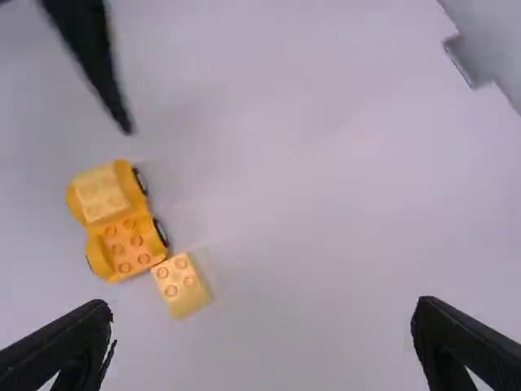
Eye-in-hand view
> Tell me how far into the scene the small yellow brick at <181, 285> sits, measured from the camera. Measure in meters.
0.256 m
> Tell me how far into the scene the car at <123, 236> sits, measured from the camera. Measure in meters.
0.259 m
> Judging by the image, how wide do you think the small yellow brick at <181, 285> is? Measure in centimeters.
3.4 cm
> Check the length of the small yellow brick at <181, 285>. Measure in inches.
1.9 in
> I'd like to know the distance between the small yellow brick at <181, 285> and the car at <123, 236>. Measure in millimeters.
62 mm
